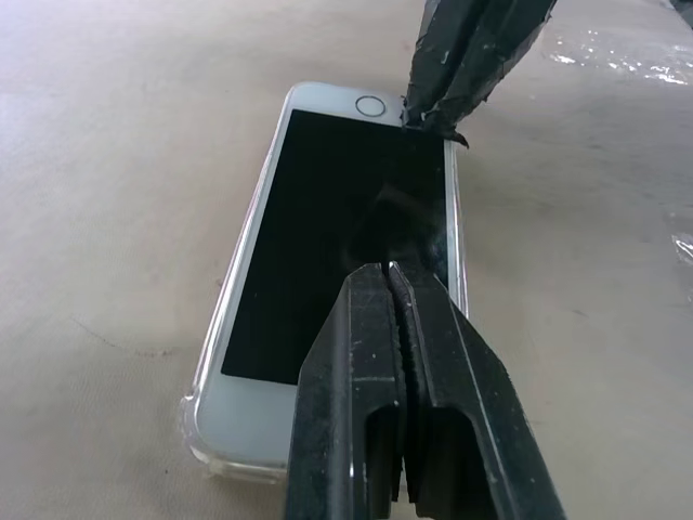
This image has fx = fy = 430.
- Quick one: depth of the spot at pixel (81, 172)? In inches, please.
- 4.7in.
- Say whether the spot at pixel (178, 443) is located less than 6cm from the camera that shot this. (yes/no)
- No.
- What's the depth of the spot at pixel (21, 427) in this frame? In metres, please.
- 0.080m.
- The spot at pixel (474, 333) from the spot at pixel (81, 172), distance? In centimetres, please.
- 11.5cm.
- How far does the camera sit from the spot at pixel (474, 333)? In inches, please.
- 2.6in.
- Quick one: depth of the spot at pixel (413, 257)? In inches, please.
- 4.5in.
